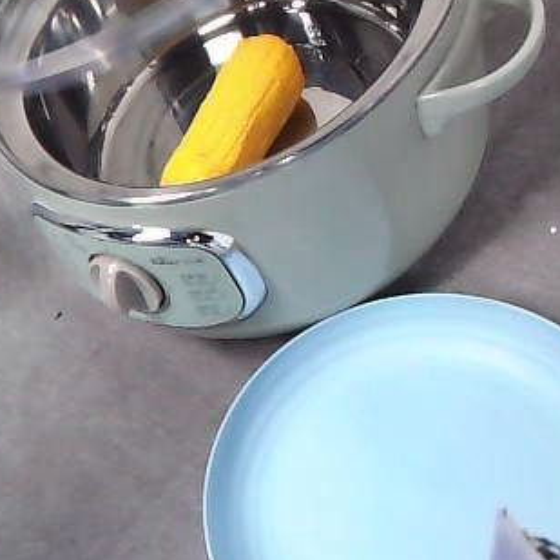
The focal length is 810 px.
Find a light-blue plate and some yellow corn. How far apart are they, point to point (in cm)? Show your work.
Light-blue plate: pixel (415, 414), depth ≈ 40.2 cm
Yellow corn: pixel (251, 100), depth ≈ 41.0 cm
Offset in the image plane ≈ 17.7 cm
Depth offset = 41.0 − 40.2 = 0.8 cm
Distance = √(offset in the image plane² + depth offset²) = √(17.7² + 0.8²) = 17.7 cm
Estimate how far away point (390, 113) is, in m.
0.336
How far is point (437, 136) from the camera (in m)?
0.362
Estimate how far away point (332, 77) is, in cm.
46.5
